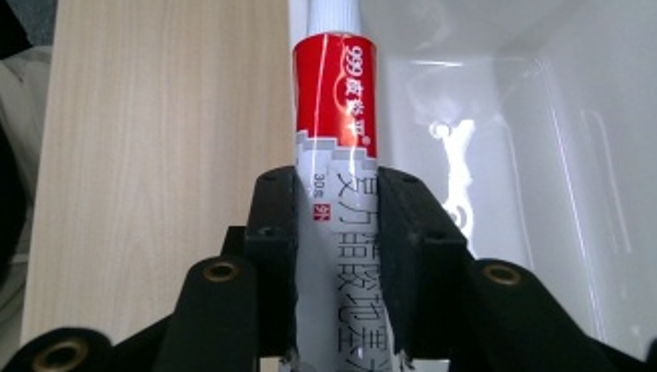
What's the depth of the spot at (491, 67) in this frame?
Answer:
About 12.0 in.
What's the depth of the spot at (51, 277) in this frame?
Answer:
About 10.1 in.
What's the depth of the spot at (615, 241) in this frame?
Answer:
About 11.0 in.
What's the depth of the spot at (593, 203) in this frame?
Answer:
About 11.2 in.
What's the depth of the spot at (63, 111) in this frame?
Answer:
About 11.0 in.
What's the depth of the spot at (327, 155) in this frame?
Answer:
About 3.8 in.
